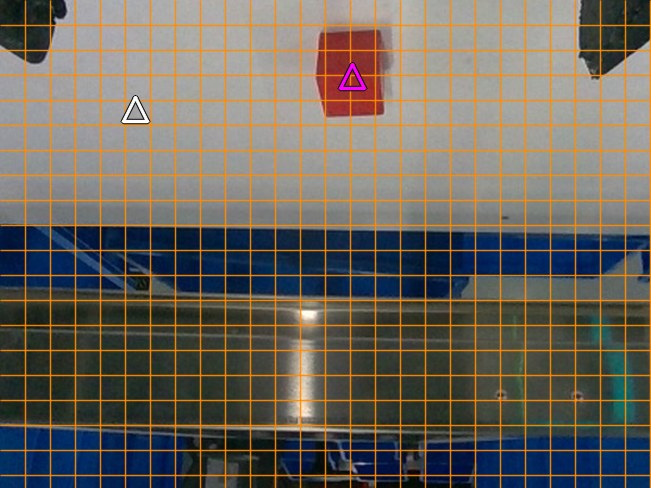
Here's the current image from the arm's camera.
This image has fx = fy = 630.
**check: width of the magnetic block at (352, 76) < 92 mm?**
yes

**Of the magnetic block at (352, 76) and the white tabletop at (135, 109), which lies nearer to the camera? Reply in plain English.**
That's the magnetic block.

